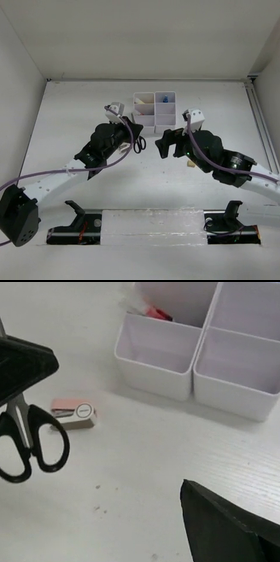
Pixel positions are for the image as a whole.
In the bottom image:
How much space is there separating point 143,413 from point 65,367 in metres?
0.145

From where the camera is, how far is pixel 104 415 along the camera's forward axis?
46.0cm

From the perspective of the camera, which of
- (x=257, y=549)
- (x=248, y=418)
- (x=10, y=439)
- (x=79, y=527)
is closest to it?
(x=257, y=549)

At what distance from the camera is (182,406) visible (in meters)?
0.450

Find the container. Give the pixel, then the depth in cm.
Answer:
[158,377], 41.5 cm

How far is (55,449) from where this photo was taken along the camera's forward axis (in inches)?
17.67

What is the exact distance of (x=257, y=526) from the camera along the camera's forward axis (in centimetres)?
9.4

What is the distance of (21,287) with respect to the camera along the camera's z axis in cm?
58.2

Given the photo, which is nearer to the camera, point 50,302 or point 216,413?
point 216,413

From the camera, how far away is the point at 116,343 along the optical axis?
408 millimetres

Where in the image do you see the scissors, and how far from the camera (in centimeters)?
(28,441), 25.2 centimeters

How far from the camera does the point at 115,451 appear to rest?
43.7 centimetres

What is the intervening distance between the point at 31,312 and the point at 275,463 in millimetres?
433

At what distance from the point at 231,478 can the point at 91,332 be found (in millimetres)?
293

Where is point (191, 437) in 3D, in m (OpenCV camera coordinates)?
(0.063, 0.020, 0.431)

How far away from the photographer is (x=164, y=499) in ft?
1.326

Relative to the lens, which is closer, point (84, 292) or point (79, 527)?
point (79, 527)

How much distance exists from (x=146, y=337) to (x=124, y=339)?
28 millimetres

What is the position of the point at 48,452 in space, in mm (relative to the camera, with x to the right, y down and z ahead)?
(-126, 41, 449)
